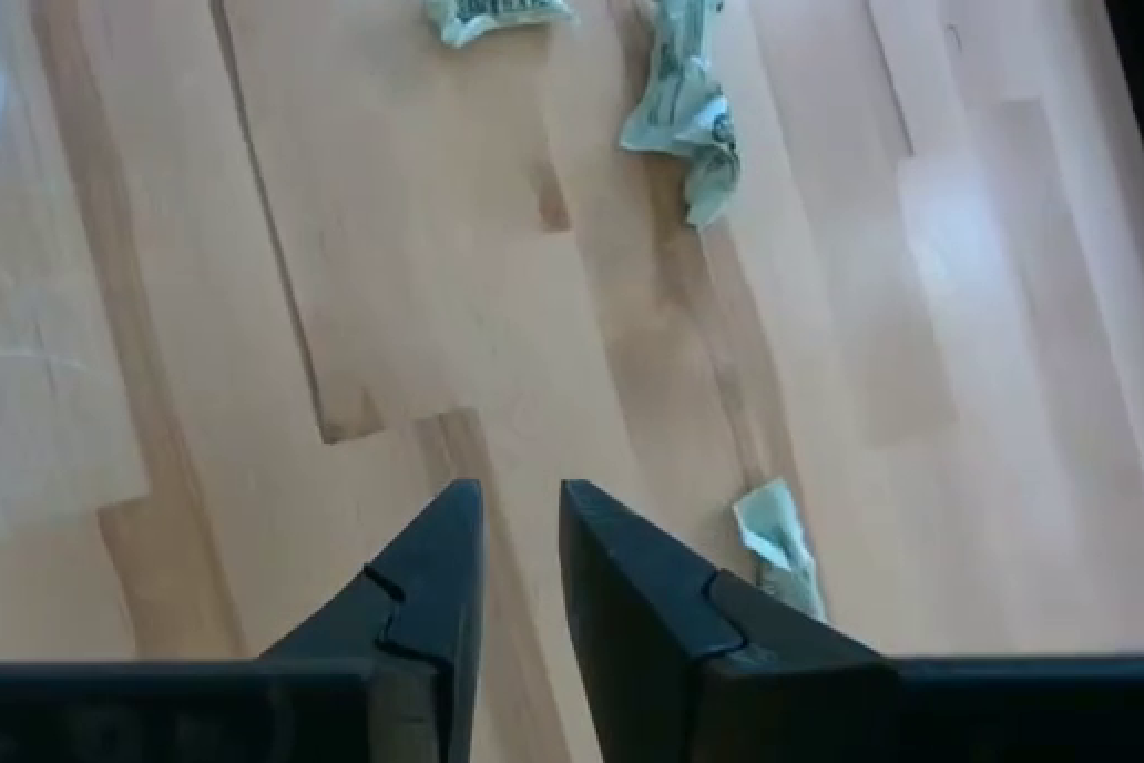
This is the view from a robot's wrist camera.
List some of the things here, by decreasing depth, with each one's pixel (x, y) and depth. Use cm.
- crumpled green wrapper: [770, 524], 22.4 cm
- crumpled green wrapper: [683, 112], 21.8 cm

